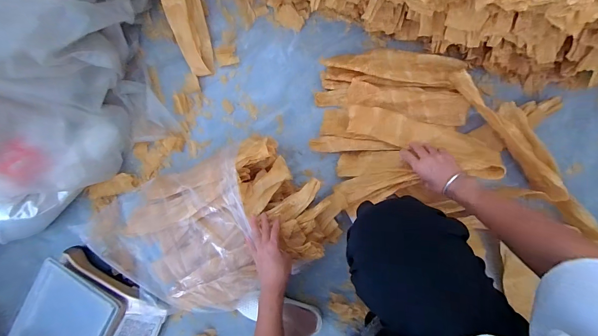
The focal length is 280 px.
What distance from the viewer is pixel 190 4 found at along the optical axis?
69.5cm

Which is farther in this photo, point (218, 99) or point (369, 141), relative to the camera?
point (218, 99)

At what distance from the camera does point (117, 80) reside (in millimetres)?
703

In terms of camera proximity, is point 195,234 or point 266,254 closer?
point 266,254

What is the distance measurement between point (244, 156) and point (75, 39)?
0.464 metres

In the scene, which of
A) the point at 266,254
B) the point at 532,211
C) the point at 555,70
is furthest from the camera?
the point at 555,70

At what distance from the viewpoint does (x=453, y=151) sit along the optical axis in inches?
23.17

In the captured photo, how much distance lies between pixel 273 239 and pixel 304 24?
1.751 feet

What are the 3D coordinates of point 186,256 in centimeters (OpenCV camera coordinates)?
(-27.0, 21.3, 65.7)

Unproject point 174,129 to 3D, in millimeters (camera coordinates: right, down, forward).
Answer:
(-341, -105, 750)

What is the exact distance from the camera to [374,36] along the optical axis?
0.681m

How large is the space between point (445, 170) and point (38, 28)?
2.817 feet

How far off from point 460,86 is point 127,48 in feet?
2.610

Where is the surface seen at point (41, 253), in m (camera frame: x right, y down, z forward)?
(-0.797, 0.266, 0.844)

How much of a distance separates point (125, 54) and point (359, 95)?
0.603 meters

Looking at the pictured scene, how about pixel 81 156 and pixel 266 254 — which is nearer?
pixel 266 254

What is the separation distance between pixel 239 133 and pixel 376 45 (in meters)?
0.411

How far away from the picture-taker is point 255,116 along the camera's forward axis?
720mm

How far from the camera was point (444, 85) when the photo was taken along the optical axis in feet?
2.009

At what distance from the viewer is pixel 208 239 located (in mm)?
607

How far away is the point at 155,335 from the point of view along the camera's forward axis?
2.462 feet

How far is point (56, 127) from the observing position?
2.279 ft

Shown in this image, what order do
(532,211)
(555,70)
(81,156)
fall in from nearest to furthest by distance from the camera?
(532,211)
(555,70)
(81,156)
